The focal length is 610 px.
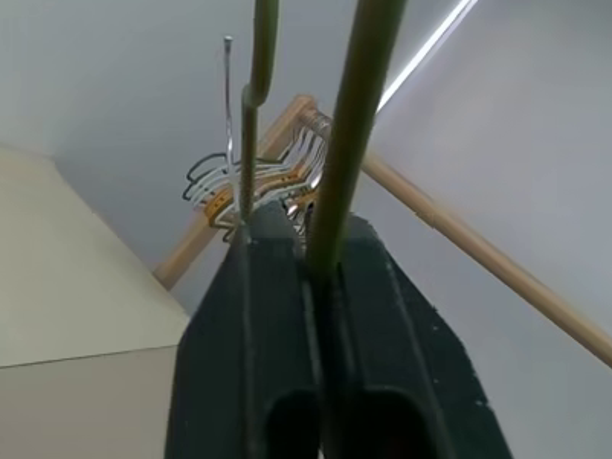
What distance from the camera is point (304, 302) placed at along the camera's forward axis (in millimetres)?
68

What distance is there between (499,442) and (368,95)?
3.8 cm

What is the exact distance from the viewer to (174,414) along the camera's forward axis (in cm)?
6.2

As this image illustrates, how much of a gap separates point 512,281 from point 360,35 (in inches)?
30.64

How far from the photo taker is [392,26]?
0.194 feet

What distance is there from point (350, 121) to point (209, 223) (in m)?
0.65

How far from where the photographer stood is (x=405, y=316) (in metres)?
0.07

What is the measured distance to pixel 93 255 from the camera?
747mm

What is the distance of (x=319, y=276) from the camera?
74mm

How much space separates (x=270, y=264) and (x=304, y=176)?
2.527ft

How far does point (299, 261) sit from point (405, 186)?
0.76 m

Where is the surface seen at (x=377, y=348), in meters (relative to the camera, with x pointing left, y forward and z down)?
(-0.007, 0.065, 0.012)

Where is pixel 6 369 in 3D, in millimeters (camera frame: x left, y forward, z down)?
(230, 447, 109)

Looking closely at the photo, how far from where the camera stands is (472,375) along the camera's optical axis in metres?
0.07

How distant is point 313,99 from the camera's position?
2.748 ft

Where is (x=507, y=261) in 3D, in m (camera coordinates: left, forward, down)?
(-0.252, 0.798, 0.039)

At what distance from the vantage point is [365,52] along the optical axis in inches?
2.37

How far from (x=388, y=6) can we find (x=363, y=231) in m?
0.03
